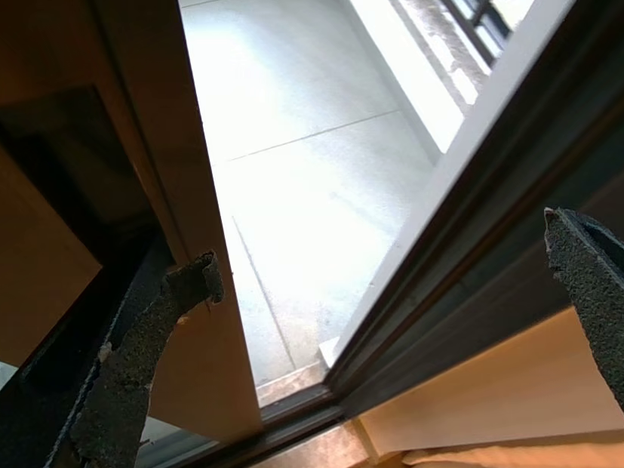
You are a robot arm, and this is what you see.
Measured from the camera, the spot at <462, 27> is 127.1 cm away.
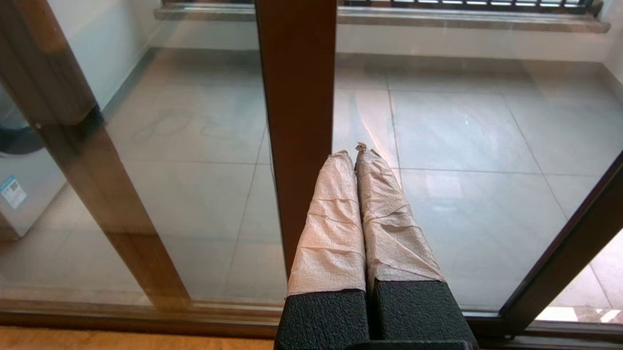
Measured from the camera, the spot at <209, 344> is 105.8 cm away.
